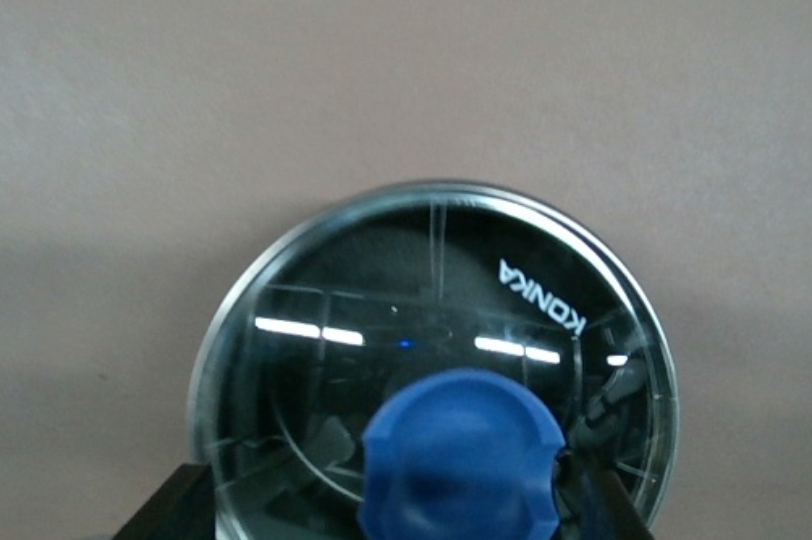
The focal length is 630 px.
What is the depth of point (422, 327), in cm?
21.7
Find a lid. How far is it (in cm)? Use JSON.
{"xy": [418, 282], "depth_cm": 21.7}
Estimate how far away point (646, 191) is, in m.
0.310
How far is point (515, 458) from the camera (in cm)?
17.6
